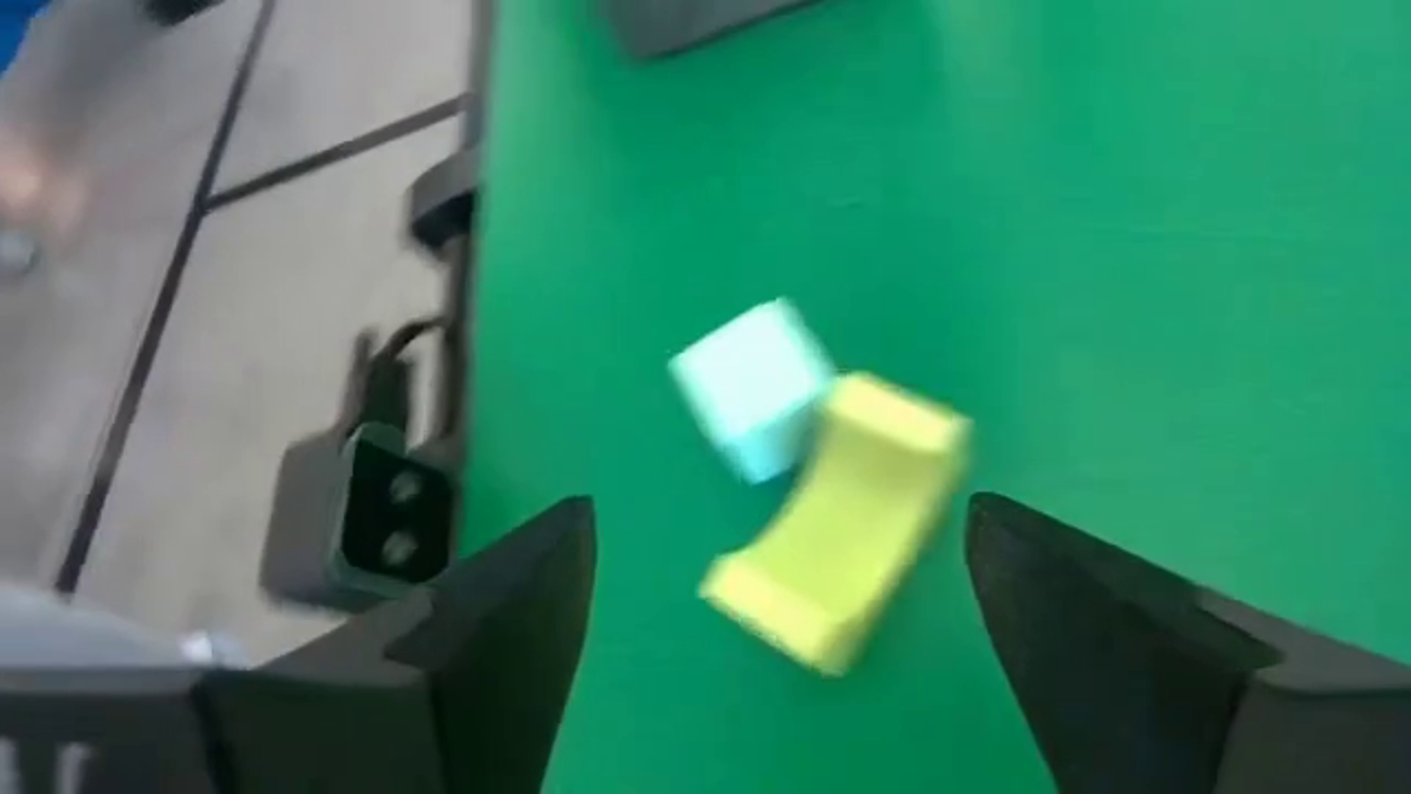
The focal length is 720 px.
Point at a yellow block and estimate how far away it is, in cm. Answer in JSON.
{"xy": [805, 585], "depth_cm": 15.7}
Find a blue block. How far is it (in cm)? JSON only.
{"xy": [752, 373], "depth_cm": 17.4}
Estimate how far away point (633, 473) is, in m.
0.212
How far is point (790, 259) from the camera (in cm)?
22.6
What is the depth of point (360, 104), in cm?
200.3
